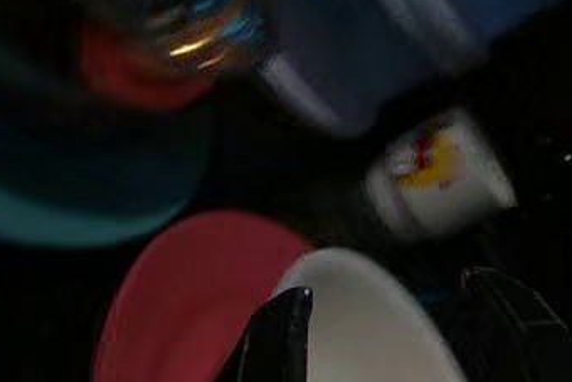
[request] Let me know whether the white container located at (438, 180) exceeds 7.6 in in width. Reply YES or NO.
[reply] NO
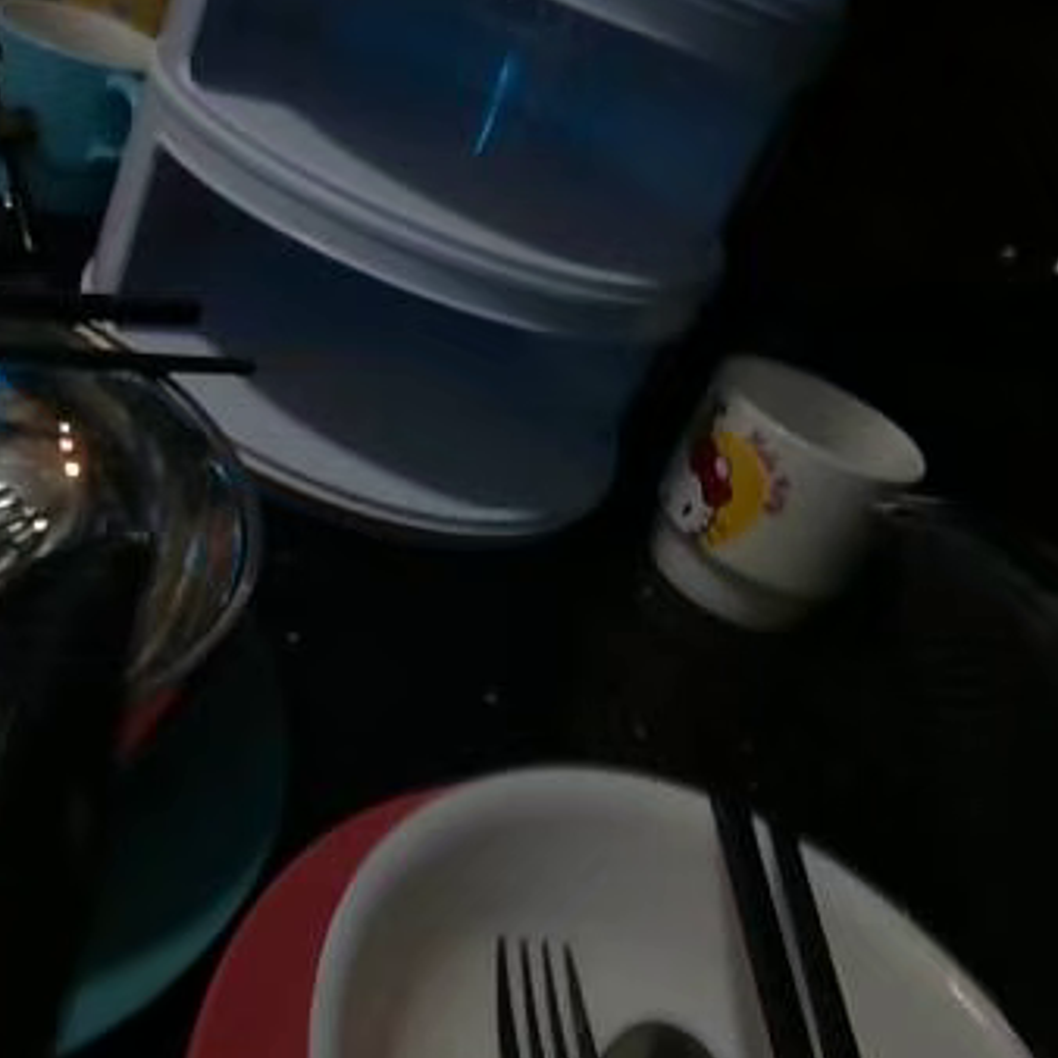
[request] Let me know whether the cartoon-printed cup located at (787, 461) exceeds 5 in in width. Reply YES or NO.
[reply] NO
